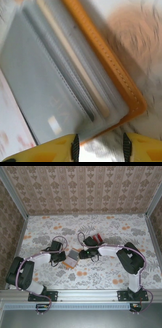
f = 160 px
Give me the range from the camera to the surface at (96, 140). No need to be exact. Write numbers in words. eleven centimetres
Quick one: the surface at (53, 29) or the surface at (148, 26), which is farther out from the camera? the surface at (53, 29)
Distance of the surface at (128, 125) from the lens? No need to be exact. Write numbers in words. nine centimetres
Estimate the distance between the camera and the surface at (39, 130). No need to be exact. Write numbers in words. twelve centimetres
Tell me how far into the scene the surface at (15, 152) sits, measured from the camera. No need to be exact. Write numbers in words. fourteen centimetres
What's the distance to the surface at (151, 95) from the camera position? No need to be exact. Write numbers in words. eight centimetres
